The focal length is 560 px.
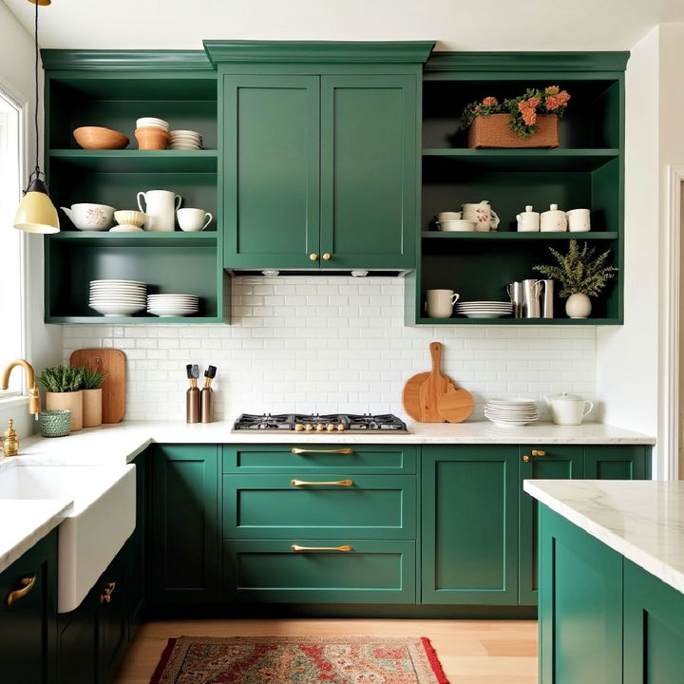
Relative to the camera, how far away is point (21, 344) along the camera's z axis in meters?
2.76

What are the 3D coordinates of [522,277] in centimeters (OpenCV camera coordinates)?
(105, -37, 326)

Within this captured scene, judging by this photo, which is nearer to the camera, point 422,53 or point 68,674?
point 68,674

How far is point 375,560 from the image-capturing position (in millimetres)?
2732

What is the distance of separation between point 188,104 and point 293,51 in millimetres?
766

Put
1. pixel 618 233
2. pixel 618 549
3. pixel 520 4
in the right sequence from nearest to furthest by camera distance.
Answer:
pixel 618 549 → pixel 520 4 → pixel 618 233

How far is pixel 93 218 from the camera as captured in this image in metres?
2.93

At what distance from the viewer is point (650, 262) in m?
2.73

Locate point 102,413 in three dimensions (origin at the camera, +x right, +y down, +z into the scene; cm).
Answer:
(-134, 40, 314)

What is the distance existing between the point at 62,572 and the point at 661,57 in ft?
10.7

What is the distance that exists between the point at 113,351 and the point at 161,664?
1.64 metres

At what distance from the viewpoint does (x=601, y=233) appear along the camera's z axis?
2943 millimetres

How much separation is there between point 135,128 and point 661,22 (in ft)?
9.05

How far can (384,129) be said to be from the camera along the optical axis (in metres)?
2.87

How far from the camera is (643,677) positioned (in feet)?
3.76

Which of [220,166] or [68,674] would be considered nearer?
[68,674]

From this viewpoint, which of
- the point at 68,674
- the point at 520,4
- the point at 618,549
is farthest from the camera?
the point at 520,4

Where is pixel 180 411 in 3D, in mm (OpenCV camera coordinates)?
(-937, 404, 3242)

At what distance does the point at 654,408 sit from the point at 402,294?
141 cm

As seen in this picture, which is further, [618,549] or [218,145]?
[218,145]

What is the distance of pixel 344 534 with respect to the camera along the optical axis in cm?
271

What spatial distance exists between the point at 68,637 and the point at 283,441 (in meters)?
1.22

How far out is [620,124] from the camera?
293cm
